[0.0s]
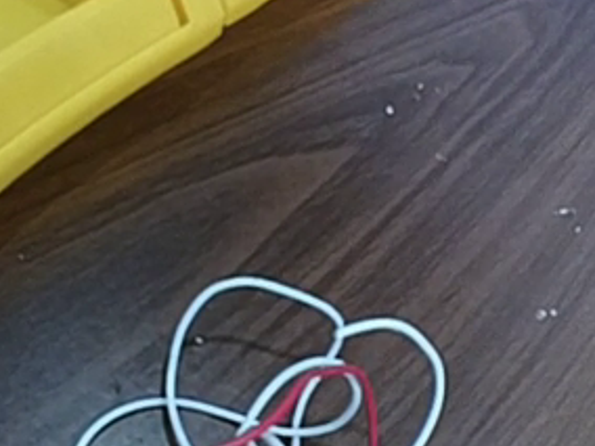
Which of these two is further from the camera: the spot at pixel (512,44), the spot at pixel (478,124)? The spot at pixel (512,44) sits farther back.
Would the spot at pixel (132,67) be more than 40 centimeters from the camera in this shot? No.
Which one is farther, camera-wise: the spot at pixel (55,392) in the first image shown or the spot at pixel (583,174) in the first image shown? The spot at pixel (583,174) in the first image shown is more distant.
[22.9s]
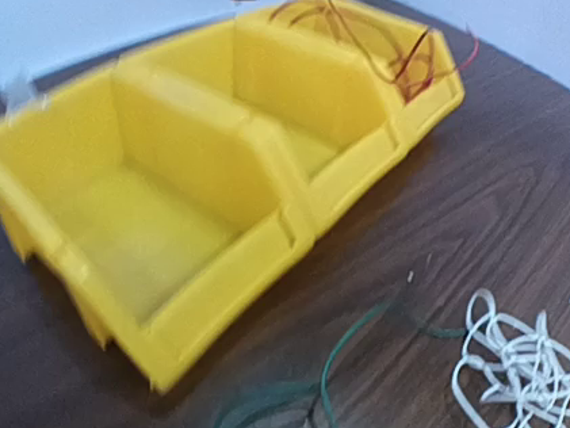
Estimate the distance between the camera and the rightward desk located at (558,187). That's 36.0 centimeters.
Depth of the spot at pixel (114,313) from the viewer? I'd say 17.6 centimeters.
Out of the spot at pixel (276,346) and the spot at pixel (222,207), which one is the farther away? The spot at pixel (222,207) is further.
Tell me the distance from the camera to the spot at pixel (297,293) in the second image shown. Its depth is about 26.4 centimeters.
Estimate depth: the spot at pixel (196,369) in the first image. I'd estimate 17.7 centimeters.
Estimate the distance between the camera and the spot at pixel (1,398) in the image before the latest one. It's 15.6 centimeters away.
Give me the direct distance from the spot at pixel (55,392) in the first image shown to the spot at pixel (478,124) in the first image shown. It's about 18.2 centimeters.
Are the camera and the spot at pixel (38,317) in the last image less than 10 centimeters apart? No.
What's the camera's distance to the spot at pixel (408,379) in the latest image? Maybe 22.6 centimeters.
